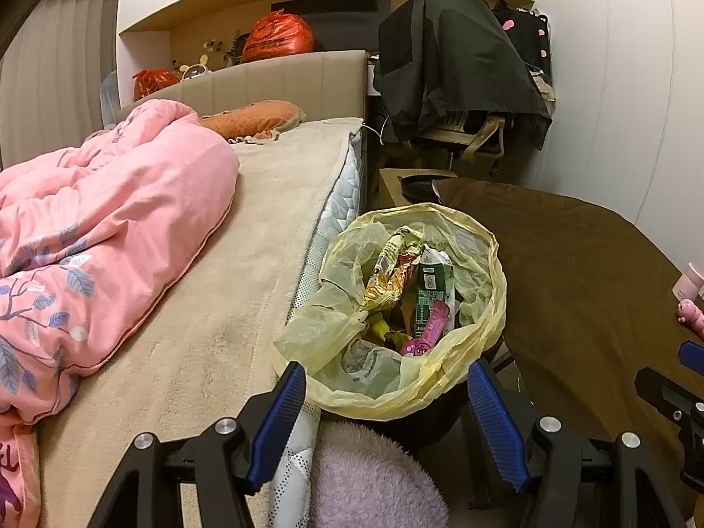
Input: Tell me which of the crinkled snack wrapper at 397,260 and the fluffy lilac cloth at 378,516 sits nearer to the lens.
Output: The fluffy lilac cloth
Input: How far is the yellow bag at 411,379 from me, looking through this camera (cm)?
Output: 22.6 centimeters
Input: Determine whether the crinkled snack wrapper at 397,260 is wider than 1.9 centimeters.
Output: Yes
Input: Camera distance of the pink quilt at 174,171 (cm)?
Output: 29.7 centimeters
